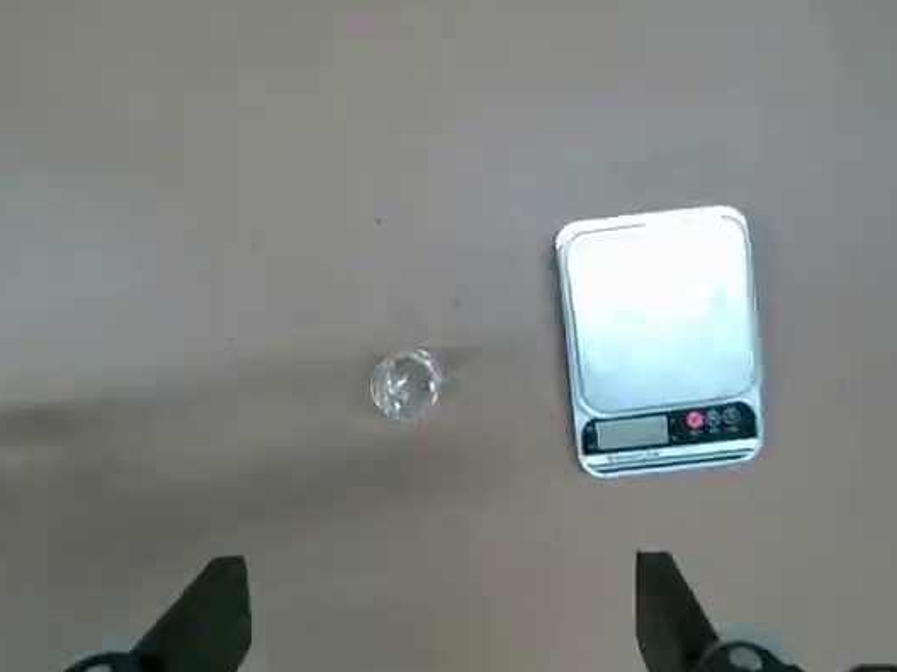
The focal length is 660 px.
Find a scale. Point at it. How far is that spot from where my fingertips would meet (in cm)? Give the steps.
Where the fingertips would meet: at (448, 557), depth ≈ 15.6 cm
Scale: at (658, 285), depth ≈ 49.5 cm
Forward = object depth - fingertip depth = 49.5 - 15.6 = 33.9 cm
Right of the fingertips ≈ 13.9 cm
Down from the fingertips ≈ -8.6 cm
Distance = √(forward² + right² + down²) = √(33.9² + 13.9² + (-8.6)²) = 37.6 cm
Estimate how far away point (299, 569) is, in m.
0.551
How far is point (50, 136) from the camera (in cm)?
52.3
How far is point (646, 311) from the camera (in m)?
0.497
